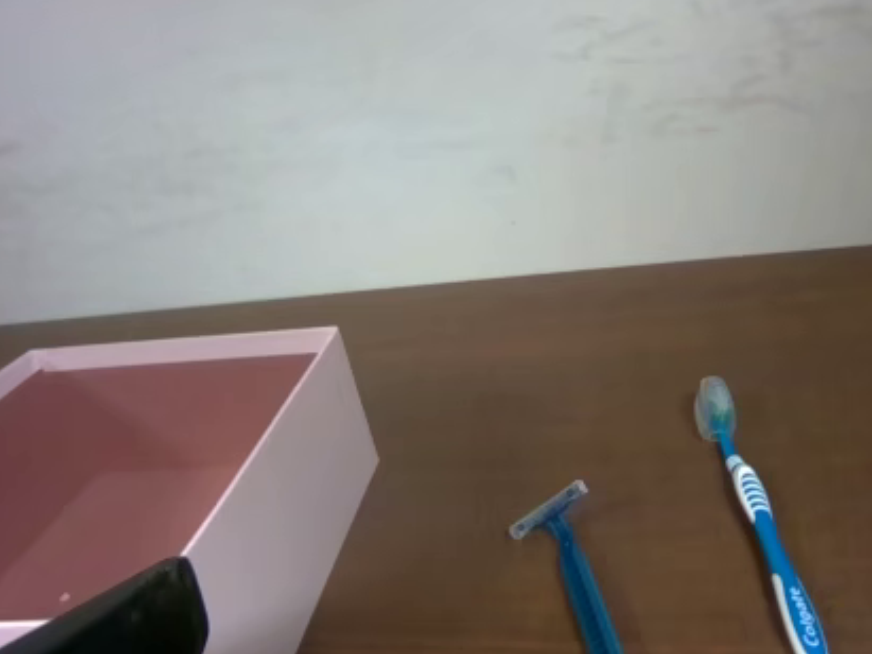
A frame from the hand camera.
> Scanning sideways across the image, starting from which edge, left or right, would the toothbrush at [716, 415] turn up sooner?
right
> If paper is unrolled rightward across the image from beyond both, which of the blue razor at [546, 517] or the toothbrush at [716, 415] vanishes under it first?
the blue razor
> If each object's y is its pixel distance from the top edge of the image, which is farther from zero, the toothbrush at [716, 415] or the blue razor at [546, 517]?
the blue razor
